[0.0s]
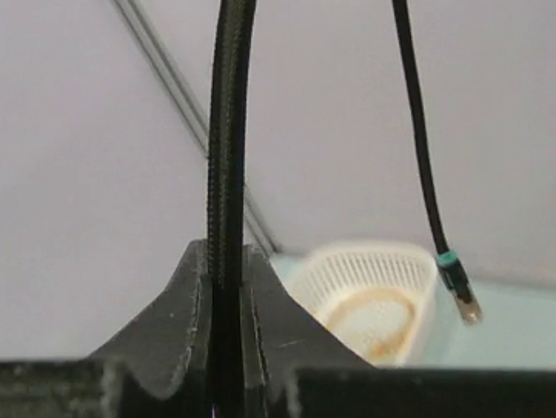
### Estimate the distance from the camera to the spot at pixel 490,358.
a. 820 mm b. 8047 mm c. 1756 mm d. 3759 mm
a. 820 mm

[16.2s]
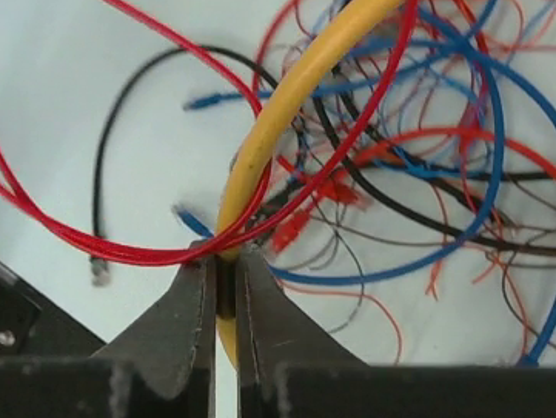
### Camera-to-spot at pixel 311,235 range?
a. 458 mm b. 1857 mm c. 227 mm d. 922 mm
a. 458 mm

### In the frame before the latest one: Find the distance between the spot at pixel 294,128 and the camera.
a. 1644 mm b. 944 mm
b. 944 mm

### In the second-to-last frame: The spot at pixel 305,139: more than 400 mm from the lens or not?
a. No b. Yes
b. Yes

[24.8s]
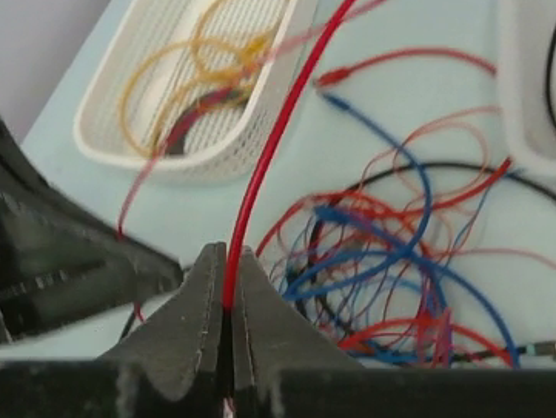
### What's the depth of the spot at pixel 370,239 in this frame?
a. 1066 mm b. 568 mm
b. 568 mm

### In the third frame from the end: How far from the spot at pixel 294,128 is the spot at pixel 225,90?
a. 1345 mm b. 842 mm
b. 842 mm

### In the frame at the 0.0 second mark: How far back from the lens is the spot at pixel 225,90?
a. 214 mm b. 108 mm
b. 108 mm

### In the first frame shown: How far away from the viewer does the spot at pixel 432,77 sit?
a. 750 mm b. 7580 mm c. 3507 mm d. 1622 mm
a. 750 mm

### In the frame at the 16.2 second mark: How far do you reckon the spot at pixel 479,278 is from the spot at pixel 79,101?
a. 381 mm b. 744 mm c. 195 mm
a. 381 mm

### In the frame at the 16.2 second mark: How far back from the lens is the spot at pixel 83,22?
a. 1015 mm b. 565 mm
b. 565 mm

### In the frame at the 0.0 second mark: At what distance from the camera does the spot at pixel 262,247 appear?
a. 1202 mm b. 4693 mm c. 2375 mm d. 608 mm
a. 1202 mm

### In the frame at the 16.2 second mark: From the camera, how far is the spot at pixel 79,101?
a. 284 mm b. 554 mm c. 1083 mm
b. 554 mm

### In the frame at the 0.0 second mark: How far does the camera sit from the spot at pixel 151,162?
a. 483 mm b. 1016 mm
b. 1016 mm

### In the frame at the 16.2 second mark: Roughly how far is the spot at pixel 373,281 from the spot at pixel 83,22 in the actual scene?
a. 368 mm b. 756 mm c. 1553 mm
a. 368 mm

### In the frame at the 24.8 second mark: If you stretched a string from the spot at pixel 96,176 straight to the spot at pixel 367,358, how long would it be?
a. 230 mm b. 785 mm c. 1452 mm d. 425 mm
d. 425 mm

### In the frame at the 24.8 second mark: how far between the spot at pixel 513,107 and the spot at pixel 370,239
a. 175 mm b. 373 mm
a. 175 mm

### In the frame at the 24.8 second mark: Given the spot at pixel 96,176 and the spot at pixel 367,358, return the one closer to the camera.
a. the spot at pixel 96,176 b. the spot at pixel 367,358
b. the spot at pixel 367,358

